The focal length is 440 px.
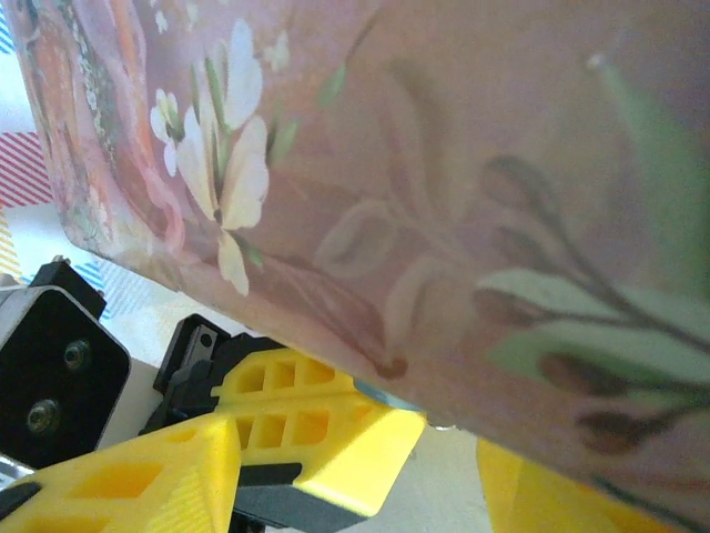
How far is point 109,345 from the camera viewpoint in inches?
5.38

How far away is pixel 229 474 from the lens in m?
0.087

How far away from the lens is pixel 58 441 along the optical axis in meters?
0.118

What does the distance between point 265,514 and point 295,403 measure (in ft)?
0.121

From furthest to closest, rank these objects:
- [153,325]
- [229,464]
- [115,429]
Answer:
[153,325] → [115,429] → [229,464]

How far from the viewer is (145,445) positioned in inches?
2.93

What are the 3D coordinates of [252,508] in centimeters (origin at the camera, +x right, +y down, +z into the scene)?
(-2.9, 7.2, 13.0)

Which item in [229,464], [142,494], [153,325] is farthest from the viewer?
[153,325]

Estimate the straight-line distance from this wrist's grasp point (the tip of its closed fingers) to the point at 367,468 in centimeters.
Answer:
3.6

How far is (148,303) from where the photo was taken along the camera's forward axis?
41.4cm

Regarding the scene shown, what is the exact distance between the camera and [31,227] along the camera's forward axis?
0.548 meters

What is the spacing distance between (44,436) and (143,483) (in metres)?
0.063

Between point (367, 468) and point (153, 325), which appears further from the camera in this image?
point (153, 325)

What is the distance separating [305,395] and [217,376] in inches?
1.41

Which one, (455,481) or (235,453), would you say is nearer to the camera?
(235,453)

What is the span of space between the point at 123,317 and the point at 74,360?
16.78 inches

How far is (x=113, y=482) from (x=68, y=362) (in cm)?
6.6

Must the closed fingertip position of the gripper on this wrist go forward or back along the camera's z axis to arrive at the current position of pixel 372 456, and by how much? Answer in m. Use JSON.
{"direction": "forward", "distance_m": 0.029}

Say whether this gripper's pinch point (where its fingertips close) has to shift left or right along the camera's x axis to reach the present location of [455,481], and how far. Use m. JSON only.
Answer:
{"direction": "right", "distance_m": 0.038}

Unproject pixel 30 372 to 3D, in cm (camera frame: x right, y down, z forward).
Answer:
(-8.2, 2.7, 11.1)

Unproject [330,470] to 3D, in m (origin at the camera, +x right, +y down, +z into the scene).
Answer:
(-0.005, 0.054, 0.116)

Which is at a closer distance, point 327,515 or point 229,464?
point 229,464

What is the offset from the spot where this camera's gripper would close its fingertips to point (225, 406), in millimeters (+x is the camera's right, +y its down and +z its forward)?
(-42, 10, 47)

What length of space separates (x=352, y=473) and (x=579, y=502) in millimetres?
74

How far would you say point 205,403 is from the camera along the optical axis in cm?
14.4

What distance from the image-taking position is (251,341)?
15.6 cm

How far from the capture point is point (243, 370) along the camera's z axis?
14.7 cm
